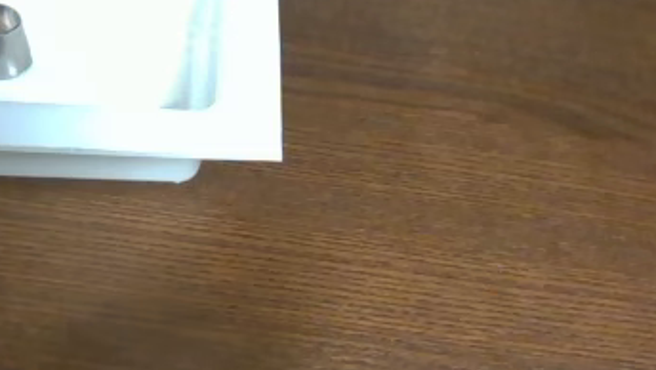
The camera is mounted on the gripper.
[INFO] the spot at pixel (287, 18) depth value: 28 cm
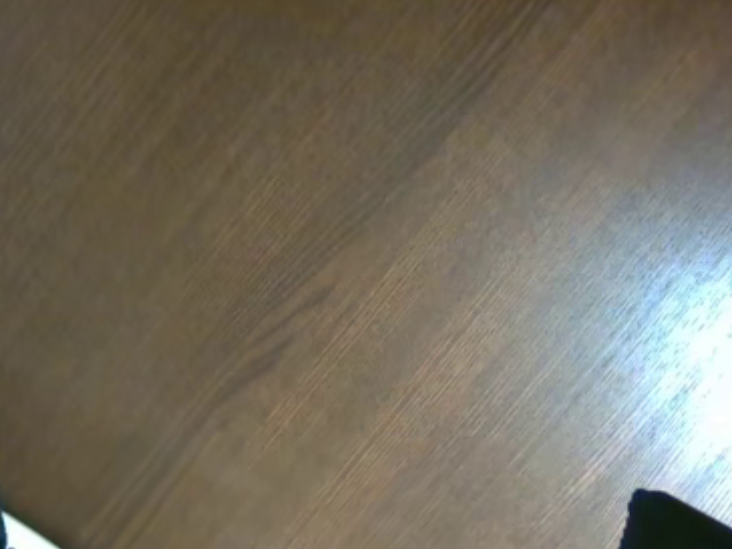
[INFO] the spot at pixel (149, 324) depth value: 37 cm
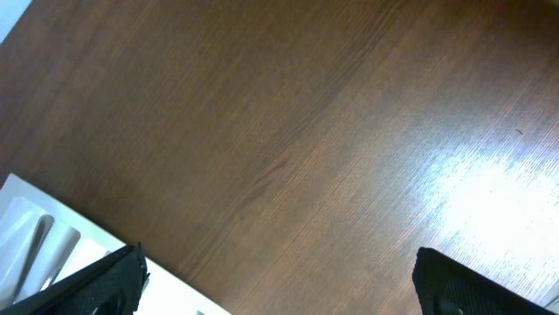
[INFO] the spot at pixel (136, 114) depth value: 39 cm
